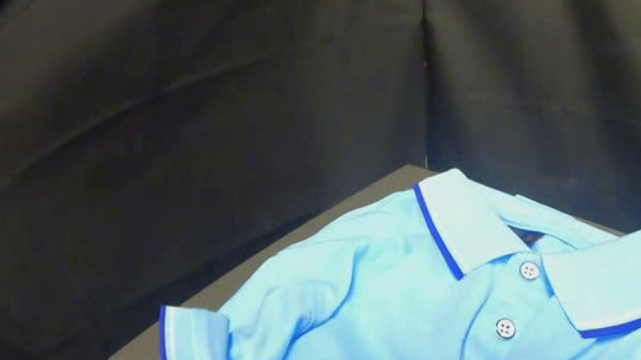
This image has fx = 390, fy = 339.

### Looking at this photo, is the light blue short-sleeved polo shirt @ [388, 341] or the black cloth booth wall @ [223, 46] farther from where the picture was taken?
The black cloth booth wall.

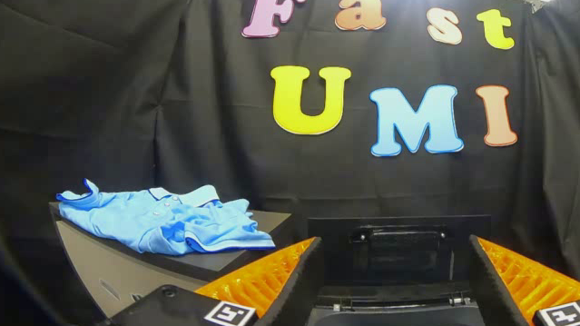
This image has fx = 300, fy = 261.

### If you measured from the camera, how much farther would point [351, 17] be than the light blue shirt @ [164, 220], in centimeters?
84.0cm.

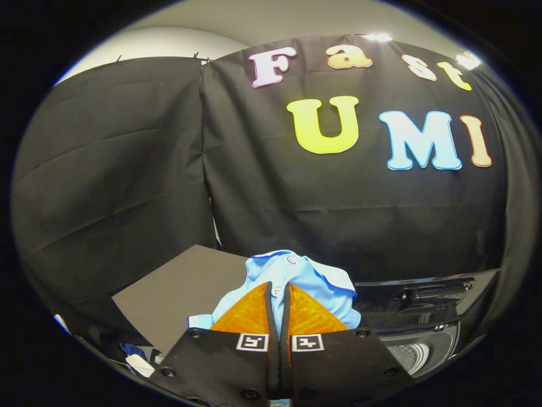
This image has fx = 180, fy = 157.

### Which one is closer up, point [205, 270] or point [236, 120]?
Point [205, 270].

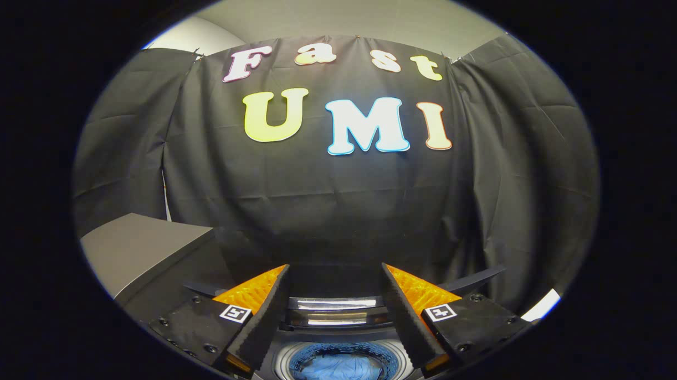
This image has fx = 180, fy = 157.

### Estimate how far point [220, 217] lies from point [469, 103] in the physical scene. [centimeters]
154.4cm.

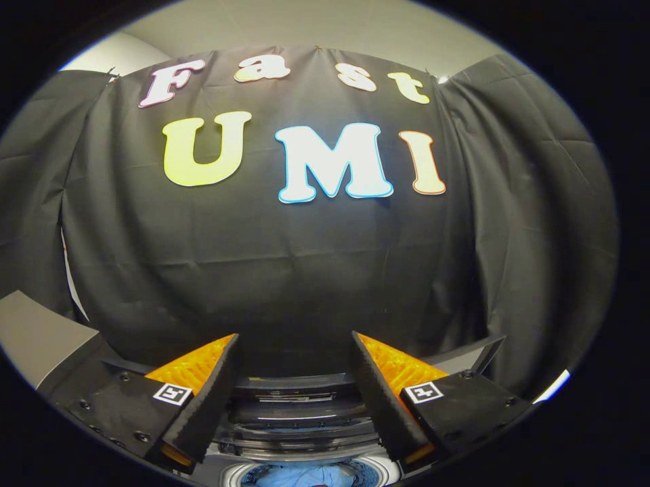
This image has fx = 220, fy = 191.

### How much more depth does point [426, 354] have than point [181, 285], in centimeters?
19.6cm.

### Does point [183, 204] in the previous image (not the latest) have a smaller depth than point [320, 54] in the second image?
Yes.

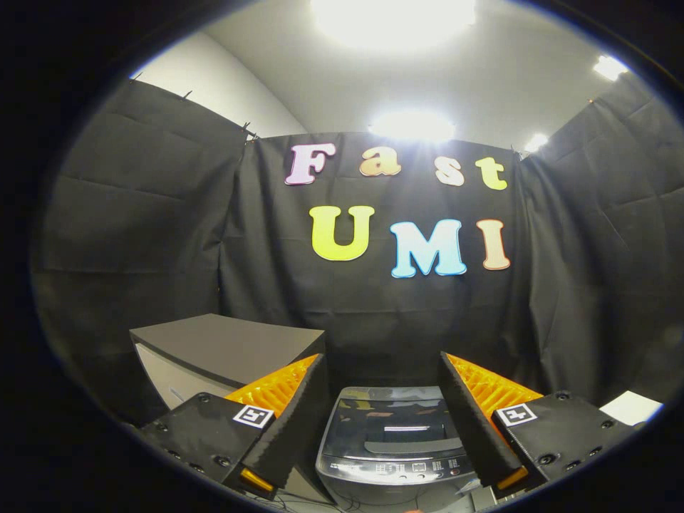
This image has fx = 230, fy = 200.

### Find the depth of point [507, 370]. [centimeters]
86.0cm.

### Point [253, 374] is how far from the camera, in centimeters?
28.7cm.

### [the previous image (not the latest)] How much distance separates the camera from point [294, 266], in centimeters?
68.2cm.

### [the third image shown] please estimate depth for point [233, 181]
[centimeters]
96.6cm.

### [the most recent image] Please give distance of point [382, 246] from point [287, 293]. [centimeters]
55.0cm.

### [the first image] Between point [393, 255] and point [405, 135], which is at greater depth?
Point [405, 135].

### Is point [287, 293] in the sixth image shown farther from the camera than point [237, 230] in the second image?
Yes.

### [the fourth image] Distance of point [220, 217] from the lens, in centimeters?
76.6cm.

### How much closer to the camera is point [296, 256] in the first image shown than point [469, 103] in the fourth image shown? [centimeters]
50.1cm.

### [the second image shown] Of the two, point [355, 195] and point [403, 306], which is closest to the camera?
Point [403, 306].

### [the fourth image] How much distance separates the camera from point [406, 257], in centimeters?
82.0cm.

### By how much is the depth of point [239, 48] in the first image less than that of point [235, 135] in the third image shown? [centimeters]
26.5cm.

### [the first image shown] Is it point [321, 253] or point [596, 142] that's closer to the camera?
Point [321, 253].

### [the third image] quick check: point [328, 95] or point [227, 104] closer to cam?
Point [328, 95].

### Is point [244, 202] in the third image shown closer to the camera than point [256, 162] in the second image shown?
Yes.

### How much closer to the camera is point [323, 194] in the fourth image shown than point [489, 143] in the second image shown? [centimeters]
19.3cm.

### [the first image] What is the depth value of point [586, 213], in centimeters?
69.3cm.

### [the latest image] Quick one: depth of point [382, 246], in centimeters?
112.8cm.

